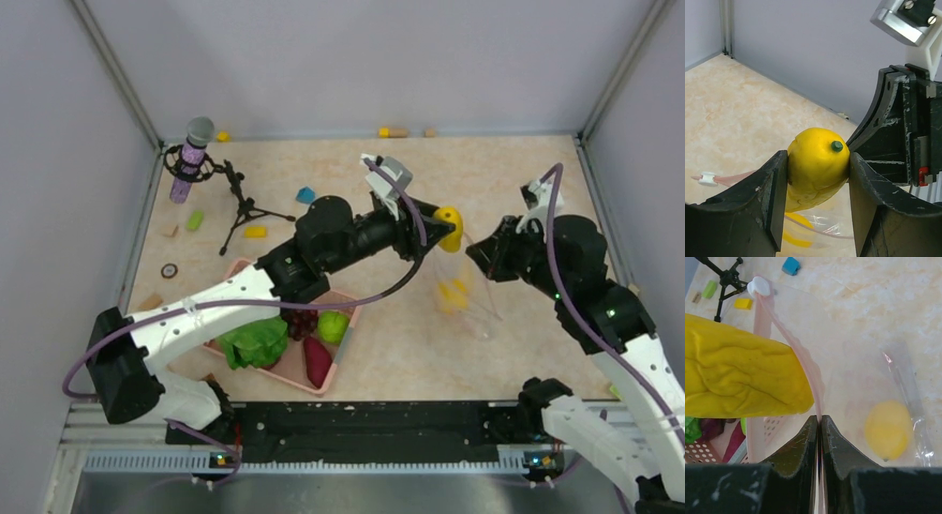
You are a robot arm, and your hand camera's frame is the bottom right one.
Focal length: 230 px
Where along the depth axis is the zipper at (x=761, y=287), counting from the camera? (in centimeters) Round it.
17 centimeters.
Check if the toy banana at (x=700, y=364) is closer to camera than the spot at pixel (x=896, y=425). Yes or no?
Yes.
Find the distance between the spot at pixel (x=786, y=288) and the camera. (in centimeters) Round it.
55 centimeters.
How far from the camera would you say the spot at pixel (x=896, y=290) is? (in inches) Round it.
17 inches.
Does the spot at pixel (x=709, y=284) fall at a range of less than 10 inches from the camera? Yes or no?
No.
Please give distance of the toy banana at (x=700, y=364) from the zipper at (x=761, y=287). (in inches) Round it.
4 inches.
